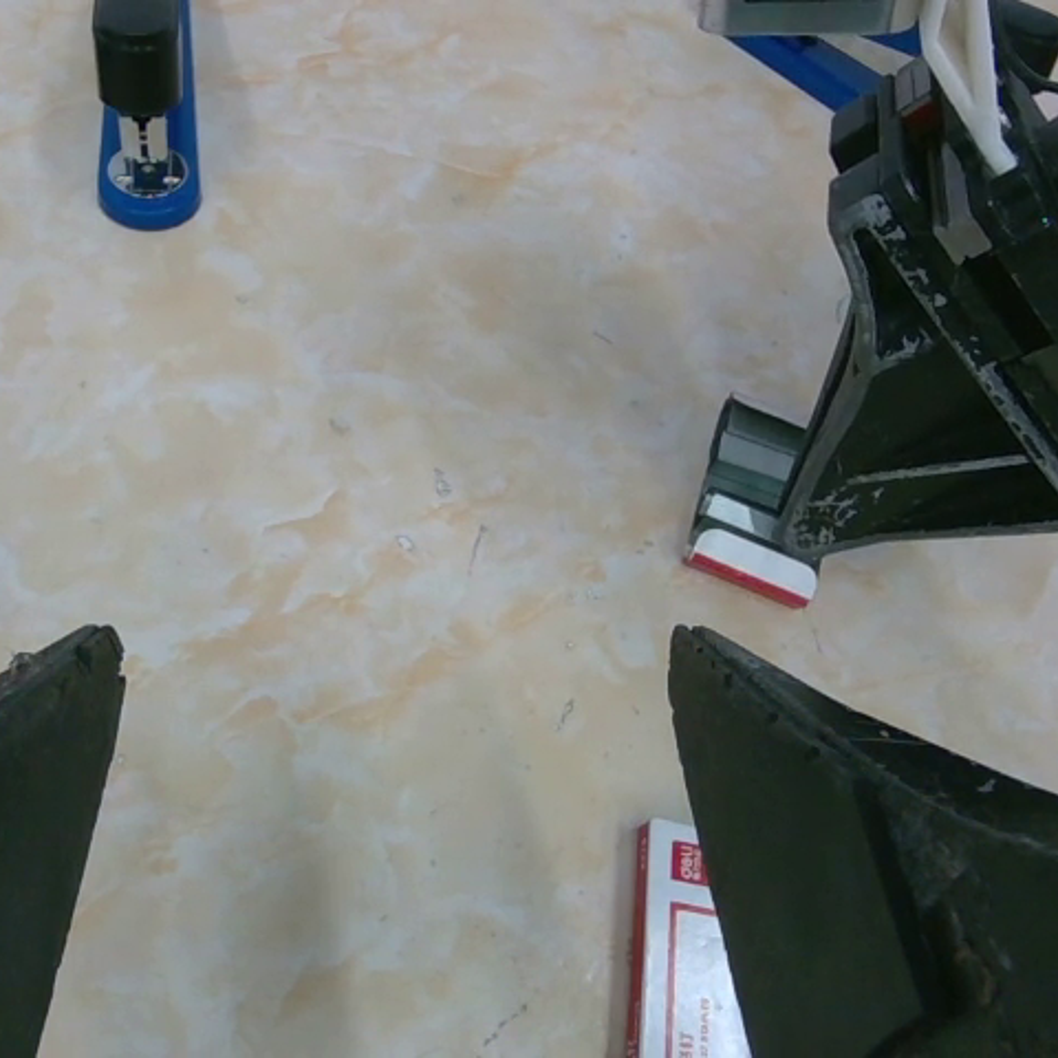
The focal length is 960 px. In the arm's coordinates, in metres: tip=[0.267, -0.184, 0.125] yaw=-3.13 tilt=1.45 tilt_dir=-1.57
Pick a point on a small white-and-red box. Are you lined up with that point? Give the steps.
Small white-and-red box: pixel (684, 1012)
Going straight down, the gripper lands at: (337, 846)
Offset right in the picture ~ 0.082 m
Offset up in the picture ~ -0.039 m
Picture right, in the arm's axes = (cos(yaw), sin(yaw)) = (cos(-3.13), sin(-3.13)) = (-1.000, -0.012)
Picture up, in the arm's axes = (-sin(yaw), cos(yaw)) = (0.012, -1.000)
Move = offset right * picture right + offset up * picture up = 0.082 * (-1.000, -0.012) + (-0.039) * (0.012, -1.000) = (-0.082, 0.038) m
Target = tip + move = (0.267, -0.184) + (-0.082, 0.038) = (0.185, -0.146) m
Distance to move = sqrt((-0.082)**2 + 0.038**2) = 0.090 m
Lined up (within 0.02 m)? 0.090 >= 0.02, so no
